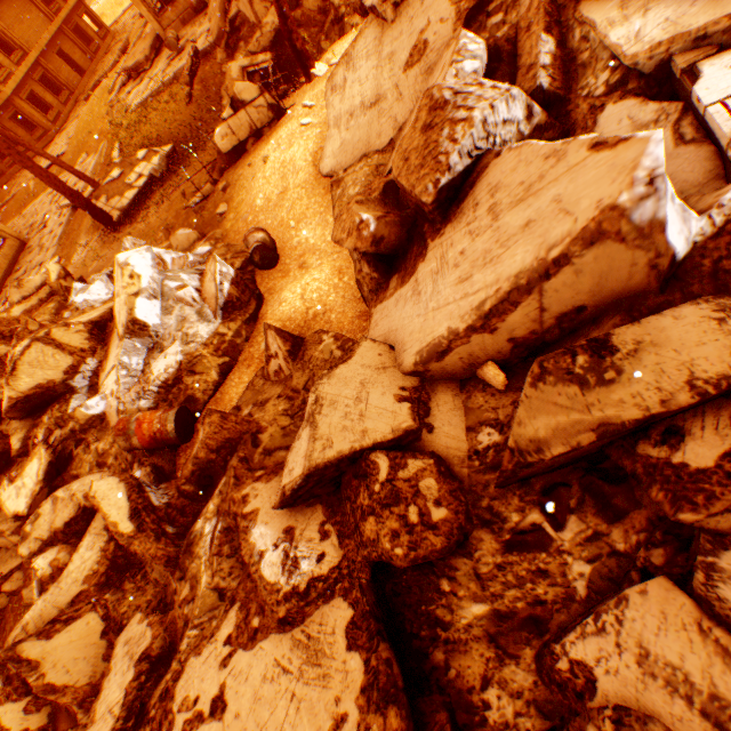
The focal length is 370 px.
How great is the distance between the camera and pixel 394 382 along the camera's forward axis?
376cm

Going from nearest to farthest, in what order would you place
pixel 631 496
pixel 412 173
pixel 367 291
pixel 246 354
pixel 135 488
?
pixel 631 496 < pixel 412 173 < pixel 135 488 < pixel 367 291 < pixel 246 354

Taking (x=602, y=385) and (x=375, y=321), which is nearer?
(x=602, y=385)

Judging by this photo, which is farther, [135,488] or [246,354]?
[246,354]

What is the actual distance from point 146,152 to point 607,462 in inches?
713

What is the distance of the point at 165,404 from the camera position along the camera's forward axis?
582 centimetres

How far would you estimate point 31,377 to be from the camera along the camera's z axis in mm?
6633

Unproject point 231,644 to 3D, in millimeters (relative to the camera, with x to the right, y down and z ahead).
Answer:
(-1061, 2209, 2891)

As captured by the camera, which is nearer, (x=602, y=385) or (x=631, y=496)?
(x=602, y=385)

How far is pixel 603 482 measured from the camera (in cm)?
269

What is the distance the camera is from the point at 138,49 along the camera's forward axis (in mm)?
19750

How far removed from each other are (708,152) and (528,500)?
3.31 metres

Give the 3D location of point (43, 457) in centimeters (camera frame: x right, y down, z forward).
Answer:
(-525, 150, 597)

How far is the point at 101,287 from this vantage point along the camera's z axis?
9359mm

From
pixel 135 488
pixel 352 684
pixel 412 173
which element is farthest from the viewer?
pixel 135 488

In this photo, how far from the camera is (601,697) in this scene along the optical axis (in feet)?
6.64

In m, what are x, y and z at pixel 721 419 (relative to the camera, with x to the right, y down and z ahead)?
(2.06, 0.31, 2.12)

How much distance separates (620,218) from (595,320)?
0.81 metres

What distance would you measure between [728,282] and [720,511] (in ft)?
4.85

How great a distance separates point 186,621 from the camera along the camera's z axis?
11.3 feet

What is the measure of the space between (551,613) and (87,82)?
46216mm

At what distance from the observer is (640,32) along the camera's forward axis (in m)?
3.56

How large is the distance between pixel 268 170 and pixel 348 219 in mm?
5088
